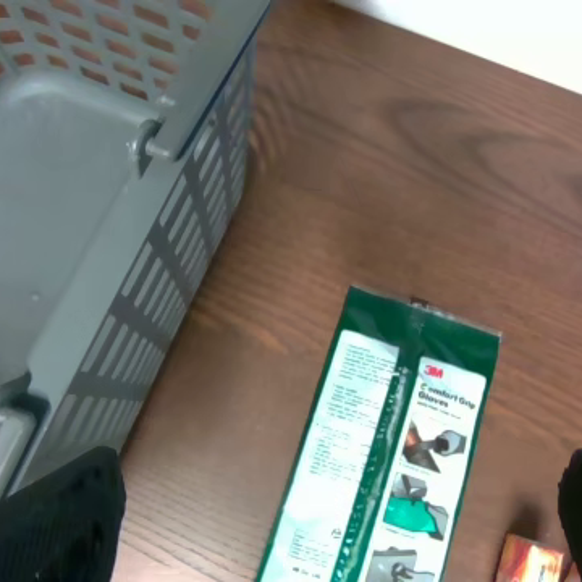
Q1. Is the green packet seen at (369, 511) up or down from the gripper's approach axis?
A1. down

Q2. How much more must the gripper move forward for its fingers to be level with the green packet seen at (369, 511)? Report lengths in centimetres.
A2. 21.7

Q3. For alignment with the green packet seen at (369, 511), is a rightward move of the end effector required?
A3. yep

